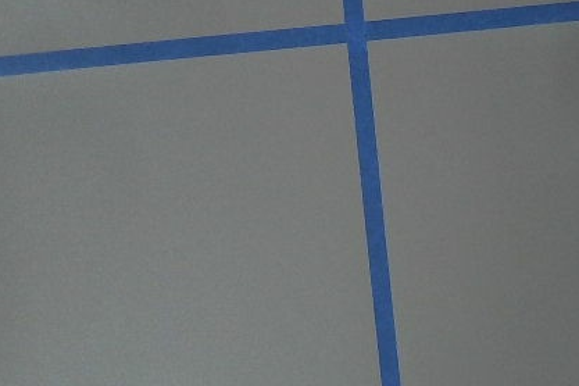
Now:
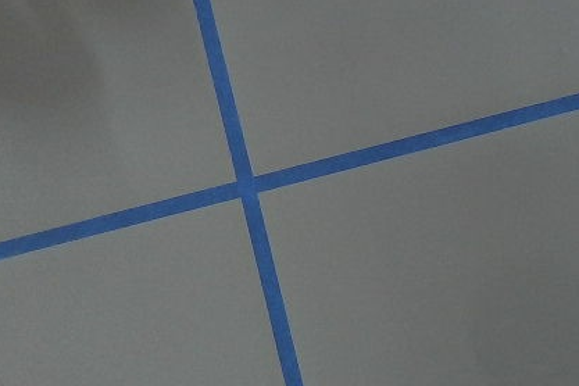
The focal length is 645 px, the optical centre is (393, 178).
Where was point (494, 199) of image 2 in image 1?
out of view
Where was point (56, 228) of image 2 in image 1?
[131, 44]
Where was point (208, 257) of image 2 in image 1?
[301, 106]
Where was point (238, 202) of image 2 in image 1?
[343, 47]
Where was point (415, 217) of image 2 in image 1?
[542, 98]
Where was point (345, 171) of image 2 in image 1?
[470, 32]
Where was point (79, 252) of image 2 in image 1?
[156, 76]
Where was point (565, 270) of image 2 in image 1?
out of view
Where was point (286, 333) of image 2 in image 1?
[377, 205]
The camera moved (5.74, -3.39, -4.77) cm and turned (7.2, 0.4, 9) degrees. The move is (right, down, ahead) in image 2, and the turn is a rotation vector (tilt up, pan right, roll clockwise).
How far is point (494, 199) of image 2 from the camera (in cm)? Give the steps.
In image 1: out of view, so can't triangulate
Estimated depth ~ 38.7 cm
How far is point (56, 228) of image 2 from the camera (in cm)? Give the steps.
In image 1: (131, 44)
Lens distortion: small
With the camera's turn undone = (131, 44) rotated by (-7.2, -0.4, -9) degrees = (118, 168)
Parallax in x = 118 - 56 = 62 px
Pixels from centre = 118 - 393 = -275 px
Depth = (focal length * move right - pixels from centre * move ahead) / parallax = (645 * 5.74 - (-275) * (-4.77)) / 62 = (3702.3 - 1311.75) / 62 = 2390.55 / 62 = 38.6 cm
